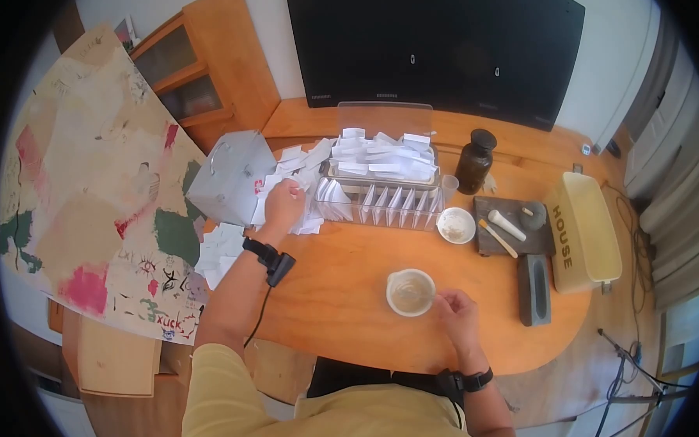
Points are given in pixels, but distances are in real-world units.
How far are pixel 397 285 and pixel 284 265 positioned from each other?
234 mm

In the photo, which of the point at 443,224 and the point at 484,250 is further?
the point at 443,224

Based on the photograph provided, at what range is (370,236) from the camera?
0.556 m

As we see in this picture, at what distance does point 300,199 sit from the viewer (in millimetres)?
469

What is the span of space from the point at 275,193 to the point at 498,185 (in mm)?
611

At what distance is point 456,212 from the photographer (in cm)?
54.5

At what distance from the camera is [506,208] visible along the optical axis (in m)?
0.499

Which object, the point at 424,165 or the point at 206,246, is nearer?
the point at 424,165

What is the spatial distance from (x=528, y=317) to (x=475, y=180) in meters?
0.344

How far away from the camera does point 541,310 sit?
36.2cm

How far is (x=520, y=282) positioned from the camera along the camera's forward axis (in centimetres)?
43.7

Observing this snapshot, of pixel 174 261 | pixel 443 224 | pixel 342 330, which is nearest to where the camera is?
pixel 342 330

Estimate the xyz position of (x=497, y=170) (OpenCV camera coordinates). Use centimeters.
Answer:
(51.7, -17.3, 71.7)

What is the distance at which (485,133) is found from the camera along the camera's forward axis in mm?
445

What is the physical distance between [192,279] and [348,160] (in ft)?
3.610

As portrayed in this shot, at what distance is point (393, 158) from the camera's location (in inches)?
19.45

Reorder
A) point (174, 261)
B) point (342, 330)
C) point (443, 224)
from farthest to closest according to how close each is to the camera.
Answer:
1. point (174, 261)
2. point (443, 224)
3. point (342, 330)

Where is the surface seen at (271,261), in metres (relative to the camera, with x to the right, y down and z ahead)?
(-0.135, 0.074, 0.398)

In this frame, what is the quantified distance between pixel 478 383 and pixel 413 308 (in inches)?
8.33

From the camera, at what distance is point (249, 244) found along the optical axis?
397 millimetres

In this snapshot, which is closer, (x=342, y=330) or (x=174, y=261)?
(x=342, y=330)

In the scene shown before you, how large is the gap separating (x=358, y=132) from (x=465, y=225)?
0.356 metres

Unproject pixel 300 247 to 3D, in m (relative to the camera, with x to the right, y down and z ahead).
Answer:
(-0.117, 0.069, 0.563)
